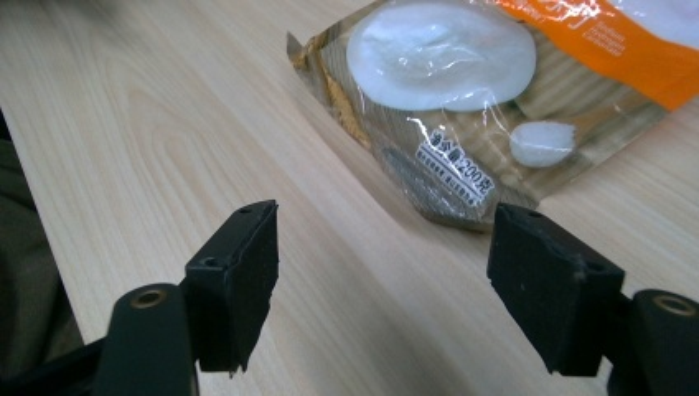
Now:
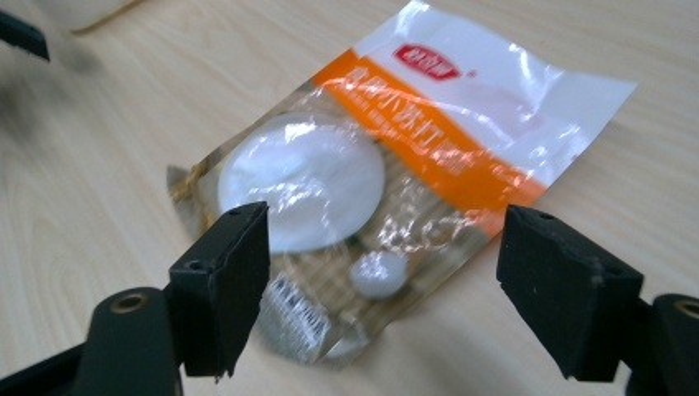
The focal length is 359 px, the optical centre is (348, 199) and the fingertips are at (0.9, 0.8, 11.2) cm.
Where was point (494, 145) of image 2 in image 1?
[658, 29]
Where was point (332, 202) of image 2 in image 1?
[487, 66]
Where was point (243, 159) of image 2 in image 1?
[373, 28]
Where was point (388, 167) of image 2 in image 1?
[537, 45]
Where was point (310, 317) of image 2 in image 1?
[473, 174]
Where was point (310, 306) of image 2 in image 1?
[472, 163]
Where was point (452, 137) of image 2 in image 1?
[607, 21]
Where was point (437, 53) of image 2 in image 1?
out of view
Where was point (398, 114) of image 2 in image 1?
out of view
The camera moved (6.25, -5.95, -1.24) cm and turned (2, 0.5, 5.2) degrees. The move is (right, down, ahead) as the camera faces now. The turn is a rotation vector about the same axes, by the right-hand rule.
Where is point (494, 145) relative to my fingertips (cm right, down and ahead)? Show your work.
In image 1: (658, 29)
Lens distortion: small
Corrected for the turn = (658, 29) rotated by (-2, -0.5, -5.2) degrees = (632, 19)
Disparity in x = 632 - 494 = 138 px
Pixels from centre = 632 - 348 = 284 px
Depth = (focal length * move right - pixels from centre * move ahead) / disparity = (359 * 6.25 - 284 * (-1.24)) / 138 = (2243.75 - (-352.16)) / 138 = 2595.91 / 138 = 18.8 cm
Right of the camera = (x - centre x) * depth / focal length = (494 - 348) * 18.8 / 359 = 7.6 cm
Down from the camera = (y - centre y) * depth / focal length = (145 - 199) * 18.8 / 359 = -2.8 cm
From the fingertips = (right, down, depth) - fingertips = (7.6, -2.8, 18.8) - (0.9, 0.8, 11.2) = (6.7, -3.6, 7.6) cm
Between the fingers? no
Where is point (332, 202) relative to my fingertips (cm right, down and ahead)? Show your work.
In image 1: (487, 66)
Lens distortion: small
Corrected for the turn = (487, 66) rotated by (-2, -0.5, -5.2) degrees = (470, 69)
Disparity in x = 470 - 332 = 138 px
Pixels from centre = 470 - 348 = 122 px
Depth = (focal length * move right - pixels from centre * move ahead) / disparity = (359 * 6.25 - 122 * (-1.24)) / 138 = (2243.75 - (-151.28)) / 138 = 2395.03 / 138 = 17.4 cm
Right of the camera = (x - centre x) * depth / focal length = (332 - 348) * 17.4 / 359 = -0.8 cm
Down from the camera = (y - centre y) * depth / focal length = (202 - 199) * 17.4 / 359 = 0.1 cm
From the fingertips = (right, down, depth) - fingertips = (-0.8, 0.1, 17.4) - (0.9, 0.8, 11.2) = (-1.7, -0.7, 6.2) cm
Between the fingers? no
